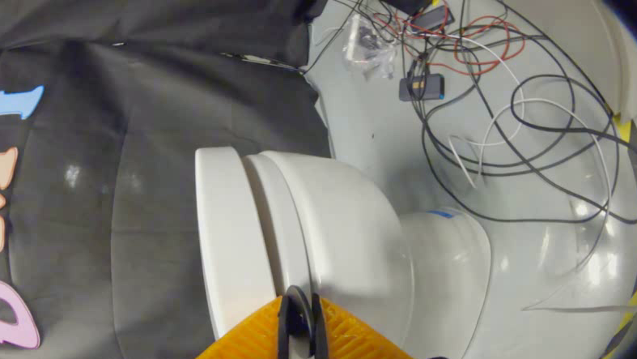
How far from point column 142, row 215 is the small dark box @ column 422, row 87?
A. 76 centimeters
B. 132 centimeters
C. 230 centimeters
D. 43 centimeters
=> A
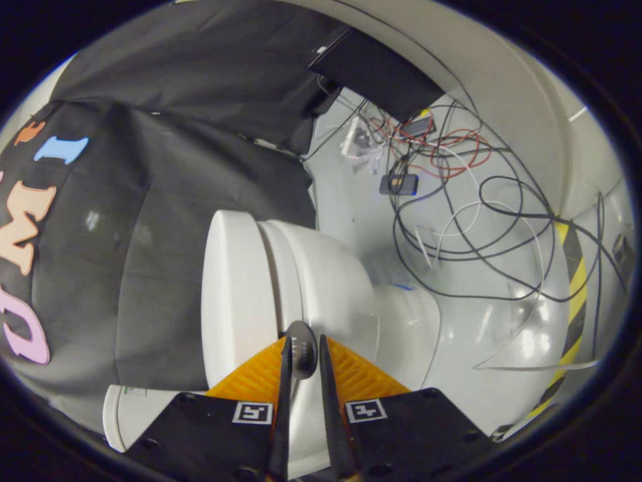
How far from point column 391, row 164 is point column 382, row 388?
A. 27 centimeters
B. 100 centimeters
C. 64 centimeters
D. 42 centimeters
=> C
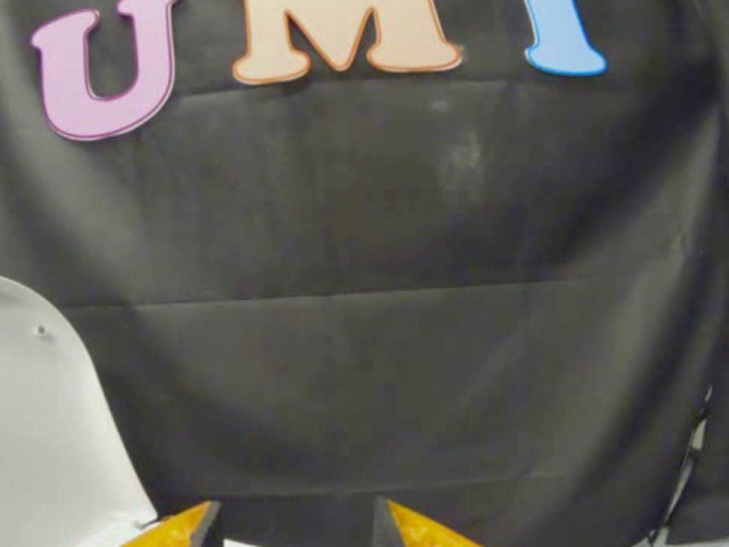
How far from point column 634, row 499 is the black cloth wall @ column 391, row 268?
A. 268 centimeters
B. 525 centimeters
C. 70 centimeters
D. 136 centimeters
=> C
